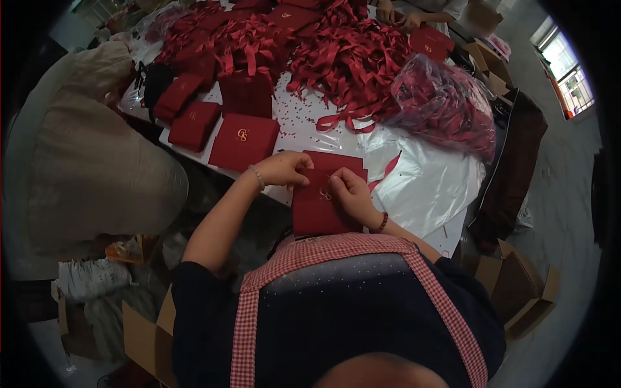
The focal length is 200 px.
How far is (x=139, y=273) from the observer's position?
139.2cm

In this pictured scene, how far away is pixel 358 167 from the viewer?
1.461 feet

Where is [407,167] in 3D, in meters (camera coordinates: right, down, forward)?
(0.257, -0.076, 0.447)

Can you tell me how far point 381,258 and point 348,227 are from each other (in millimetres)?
203

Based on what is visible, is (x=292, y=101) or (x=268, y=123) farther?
(x=292, y=101)

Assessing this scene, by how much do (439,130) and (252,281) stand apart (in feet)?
1.703

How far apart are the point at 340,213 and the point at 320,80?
1.219ft

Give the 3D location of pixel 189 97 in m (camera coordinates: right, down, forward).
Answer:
(-0.354, -0.306, 0.476)

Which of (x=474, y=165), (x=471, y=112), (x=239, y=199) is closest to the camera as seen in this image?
(x=239, y=199)

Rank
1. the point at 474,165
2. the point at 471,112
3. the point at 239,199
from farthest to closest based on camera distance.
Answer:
the point at 474,165
the point at 471,112
the point at 239,199

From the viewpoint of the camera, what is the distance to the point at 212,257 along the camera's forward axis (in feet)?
0.929

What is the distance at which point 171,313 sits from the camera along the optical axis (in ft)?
3.585

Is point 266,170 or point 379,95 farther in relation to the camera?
point 379,95

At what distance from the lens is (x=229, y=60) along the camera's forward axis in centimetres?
40.1

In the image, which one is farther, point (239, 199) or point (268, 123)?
point (268, 123)

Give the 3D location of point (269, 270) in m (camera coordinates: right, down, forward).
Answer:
(-0.042, 0.086, 0.221)

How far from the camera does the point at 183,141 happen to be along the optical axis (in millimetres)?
485

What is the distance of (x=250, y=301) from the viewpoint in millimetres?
191

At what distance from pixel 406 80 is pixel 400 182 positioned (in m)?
0.268

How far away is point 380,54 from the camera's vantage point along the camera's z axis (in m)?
0.446

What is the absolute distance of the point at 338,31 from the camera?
43.5cm

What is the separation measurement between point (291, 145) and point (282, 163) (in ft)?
0.564

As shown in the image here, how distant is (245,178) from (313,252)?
6.56 inches
